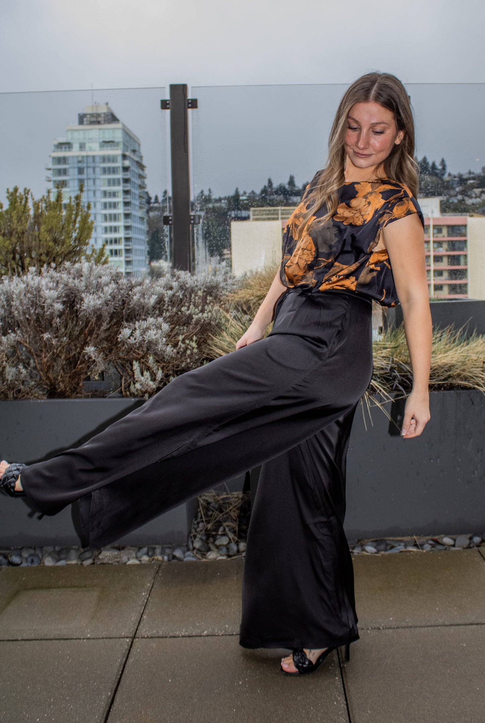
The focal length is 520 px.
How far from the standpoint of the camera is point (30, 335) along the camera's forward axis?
9.35ft

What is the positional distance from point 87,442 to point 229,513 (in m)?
1.84

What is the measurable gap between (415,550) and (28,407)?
2088 millimetres

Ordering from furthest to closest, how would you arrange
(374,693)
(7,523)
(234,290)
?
(234,290), (7,523), (374,693)

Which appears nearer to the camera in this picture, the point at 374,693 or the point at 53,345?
the point at 374,693

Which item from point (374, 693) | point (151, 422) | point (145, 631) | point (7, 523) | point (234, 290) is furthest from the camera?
point (234, 290)

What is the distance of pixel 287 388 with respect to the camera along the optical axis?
4.88 ft

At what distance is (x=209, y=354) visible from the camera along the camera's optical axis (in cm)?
339

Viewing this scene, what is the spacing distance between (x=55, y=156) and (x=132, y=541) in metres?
4.53

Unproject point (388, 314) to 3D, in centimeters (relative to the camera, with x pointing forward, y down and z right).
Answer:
(432, -38, 120)

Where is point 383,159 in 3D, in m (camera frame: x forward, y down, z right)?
(1.75, -0.67, 0.47)

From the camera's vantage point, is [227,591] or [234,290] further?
[234,290]

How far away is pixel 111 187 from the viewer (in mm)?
5758

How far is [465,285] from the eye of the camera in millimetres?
5637

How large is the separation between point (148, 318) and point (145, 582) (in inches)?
54.7

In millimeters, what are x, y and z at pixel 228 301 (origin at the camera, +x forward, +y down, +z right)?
(4715, -537, -124)

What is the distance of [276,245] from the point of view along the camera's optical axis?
576cm

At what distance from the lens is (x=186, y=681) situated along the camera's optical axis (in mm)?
1761

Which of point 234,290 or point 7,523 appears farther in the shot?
point 234,290

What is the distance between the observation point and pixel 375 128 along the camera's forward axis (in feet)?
5.56

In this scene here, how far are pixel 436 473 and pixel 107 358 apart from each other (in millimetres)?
1864

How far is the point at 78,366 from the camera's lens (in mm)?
2904

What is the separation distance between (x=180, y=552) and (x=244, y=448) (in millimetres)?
1440
